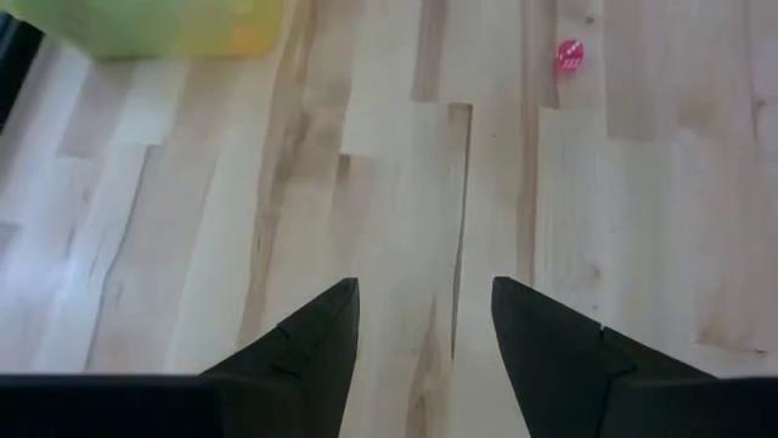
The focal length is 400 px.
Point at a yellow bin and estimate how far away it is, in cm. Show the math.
Pixel: (117, 28)
Opposite edges: (41, 29), (278, 29)
Size in the image = 278 - 41 = 237 px
Physical size ≈ 16.5 cm
Distance from the camera = focal length × physical size / size in the image = 400 × 16.5 / 237 = 27.8 cm
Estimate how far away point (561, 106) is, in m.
0.262
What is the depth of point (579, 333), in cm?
7.2
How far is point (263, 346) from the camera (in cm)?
6.6
